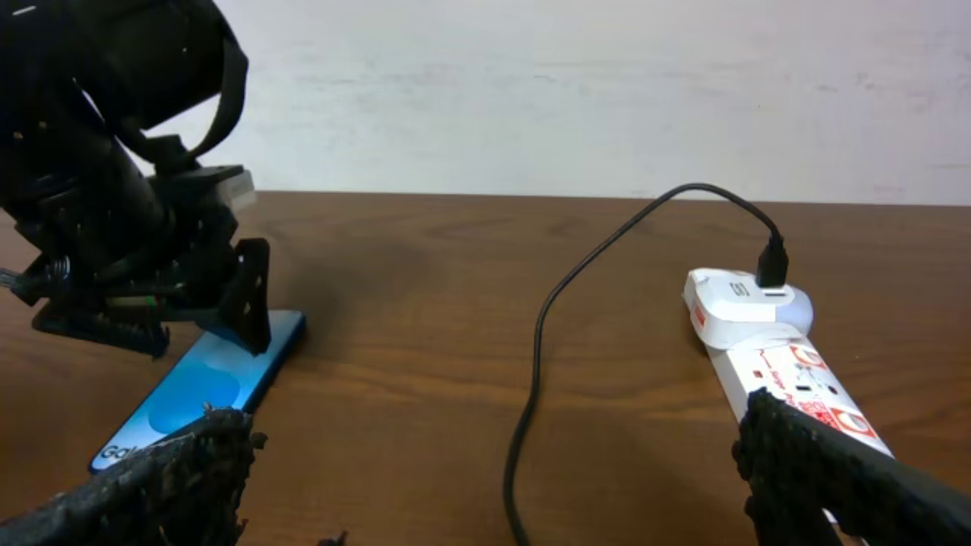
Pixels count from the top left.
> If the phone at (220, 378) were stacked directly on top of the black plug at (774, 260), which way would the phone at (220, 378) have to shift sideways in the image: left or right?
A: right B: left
A: right
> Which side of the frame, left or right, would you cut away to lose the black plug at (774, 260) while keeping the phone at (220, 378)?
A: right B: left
A: right
